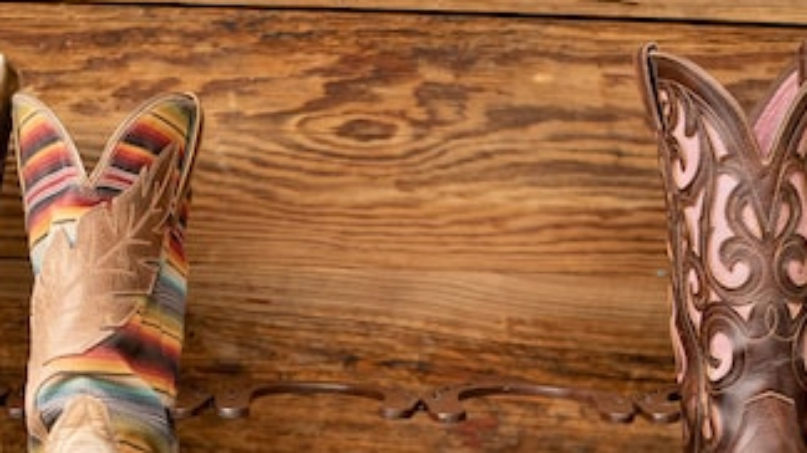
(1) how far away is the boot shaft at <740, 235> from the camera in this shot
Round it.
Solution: 130 cm.
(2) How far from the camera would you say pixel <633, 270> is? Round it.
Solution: 152 cm.
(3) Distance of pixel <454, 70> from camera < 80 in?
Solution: Yes.
